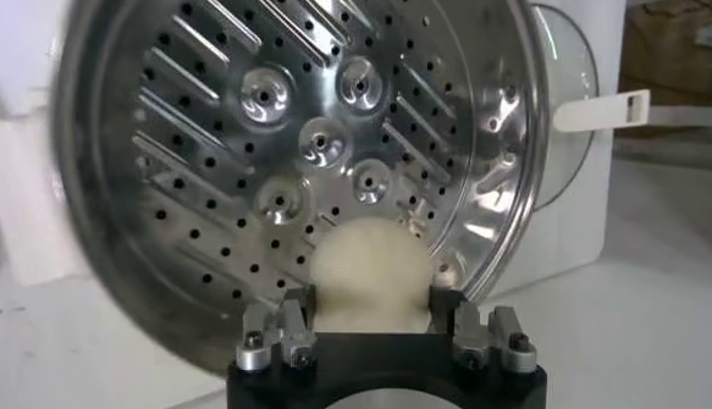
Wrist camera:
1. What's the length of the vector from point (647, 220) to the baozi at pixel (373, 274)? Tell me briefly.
Roughly 86.2 cm.
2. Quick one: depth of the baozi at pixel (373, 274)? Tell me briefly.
Maybe 18.7 cm.
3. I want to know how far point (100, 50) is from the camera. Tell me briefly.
Maybe 21.0 cm.
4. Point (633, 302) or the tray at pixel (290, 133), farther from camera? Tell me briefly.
Looks like point (633, 302).
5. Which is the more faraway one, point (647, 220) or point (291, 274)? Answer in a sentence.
Point (647, 220) is further.
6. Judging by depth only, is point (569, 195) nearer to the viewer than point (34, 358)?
no
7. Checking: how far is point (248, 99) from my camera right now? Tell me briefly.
Roughly 26.2 cm from the viewpoint.
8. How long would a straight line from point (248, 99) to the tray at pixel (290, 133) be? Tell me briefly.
About 3.6 cm apart.
